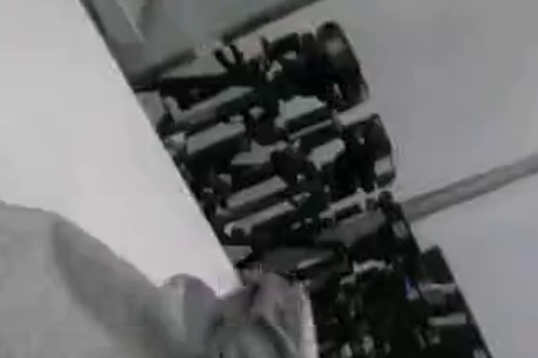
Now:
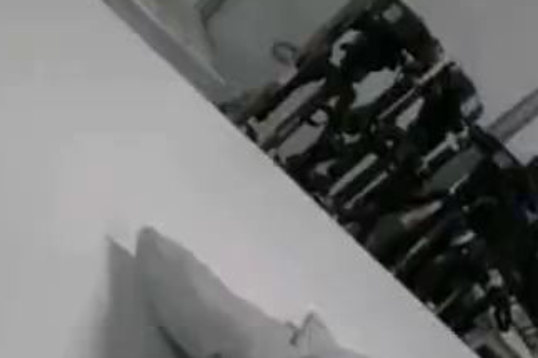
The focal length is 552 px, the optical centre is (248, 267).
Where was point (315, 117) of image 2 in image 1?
[233, 119]
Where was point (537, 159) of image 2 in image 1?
[435, 248]
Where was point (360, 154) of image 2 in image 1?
[267, 174]
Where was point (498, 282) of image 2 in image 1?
[368, 347]
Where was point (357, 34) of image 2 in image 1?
[296, 55]
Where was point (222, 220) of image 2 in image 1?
[9, 93]
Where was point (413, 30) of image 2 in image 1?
[348, 65]
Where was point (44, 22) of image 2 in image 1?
out of view
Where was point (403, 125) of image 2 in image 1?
[317, 162]
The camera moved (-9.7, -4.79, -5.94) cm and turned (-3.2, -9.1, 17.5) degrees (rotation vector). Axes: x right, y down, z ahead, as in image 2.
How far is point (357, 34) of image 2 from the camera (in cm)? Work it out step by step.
Same point in image 1: (296, 55)
Lens distortion: small
With the camera's turn undone = (296, 55) rotated by (3.2, 9.1, -17.5) degrees = (313, -3)
Shift in x = 313 − 357 = -44 px
Pixels from centre = 313 − 248 = 65 px
Depth = (focal length × move right − pixels from centre × move ahead) / shift = (552 × (-9.7) − 65 × (-5.94)) / (-44) = (-5354.4 − (-386.1)) / (-44) = -4968.3 / (-44) = 112.9 cm
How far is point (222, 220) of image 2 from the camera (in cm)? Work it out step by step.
Same point in image 1: (9, 93)
Lens distortion: small
With the camera's turn undone = (9, 93) rotated by (3.2, 9.1, -17.5) degrees = (60, 135)
Shift in x = 60 − 222 = -162 px
Pixels from centre = 60 − 248 = -188 px
Depth = (focal length × move right − pixels from centre × move ahead) / shift = (552 × (-9.7) − (-188) × (-5.94)) / (-162) = (-5354.4 − 1116.72) / (-162) = -6471.12 / (-162) = 39.9 cm
